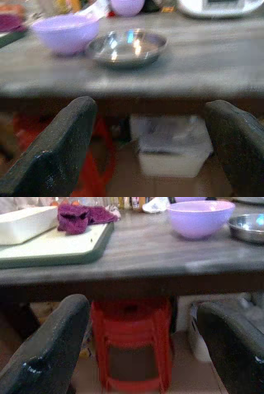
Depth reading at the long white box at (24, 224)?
about 38.1 centimeters
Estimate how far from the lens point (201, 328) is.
about 9.7 centimeters
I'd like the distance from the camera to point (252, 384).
about 6.0 centimeters
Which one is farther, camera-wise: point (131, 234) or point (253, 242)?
point (131, 234)
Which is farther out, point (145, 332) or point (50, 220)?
point (145, 332)
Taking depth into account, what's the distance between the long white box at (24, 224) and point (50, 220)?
about 9.5 centimeters
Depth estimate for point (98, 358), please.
about 71.7 centimeters
